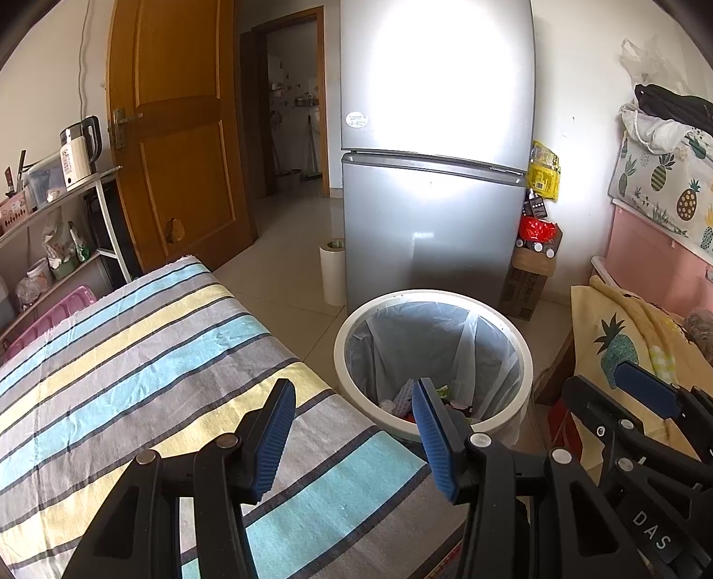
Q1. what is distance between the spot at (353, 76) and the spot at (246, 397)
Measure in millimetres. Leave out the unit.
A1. 732

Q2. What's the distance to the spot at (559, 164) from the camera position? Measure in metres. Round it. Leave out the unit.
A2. 0.85

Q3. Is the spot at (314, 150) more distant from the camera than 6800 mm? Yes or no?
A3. no

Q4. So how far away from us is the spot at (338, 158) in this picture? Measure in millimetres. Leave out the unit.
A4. 2441

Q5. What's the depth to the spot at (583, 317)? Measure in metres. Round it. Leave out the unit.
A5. 0.51

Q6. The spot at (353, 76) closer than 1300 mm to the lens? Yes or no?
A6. yes

